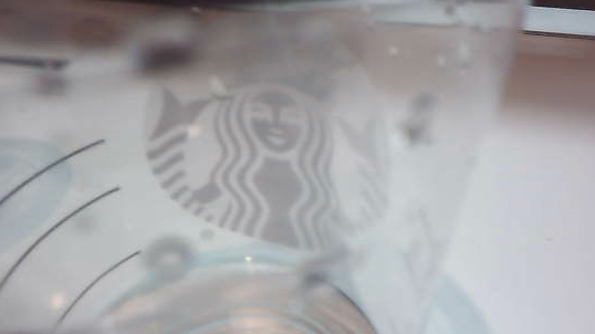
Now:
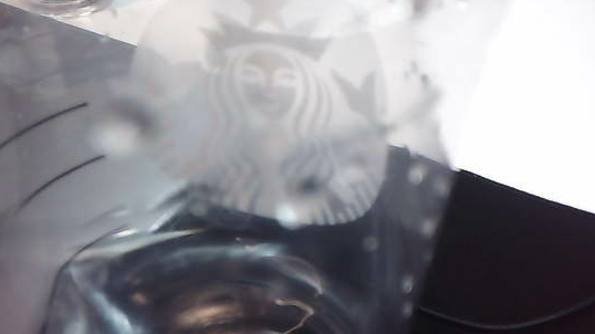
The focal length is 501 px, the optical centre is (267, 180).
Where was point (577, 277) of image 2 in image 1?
out of view
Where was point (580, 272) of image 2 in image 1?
out of view
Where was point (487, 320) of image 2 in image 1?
out of view
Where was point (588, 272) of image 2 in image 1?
out of view
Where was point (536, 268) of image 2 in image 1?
out of view
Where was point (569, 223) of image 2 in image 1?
out of view
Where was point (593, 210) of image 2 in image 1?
out of view
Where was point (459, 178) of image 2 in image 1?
out of view
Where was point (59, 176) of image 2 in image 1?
out of view
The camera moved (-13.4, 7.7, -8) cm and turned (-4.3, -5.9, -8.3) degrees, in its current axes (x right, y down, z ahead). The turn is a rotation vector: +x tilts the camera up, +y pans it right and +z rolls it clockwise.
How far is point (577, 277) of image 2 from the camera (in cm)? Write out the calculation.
In image 1: out of view, so can't triangulate
Estimated depth: about 16.3 cm
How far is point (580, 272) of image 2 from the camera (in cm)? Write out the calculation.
In image 1: out of view, so can't triangulate
Estimated depth: about 16.4 cm
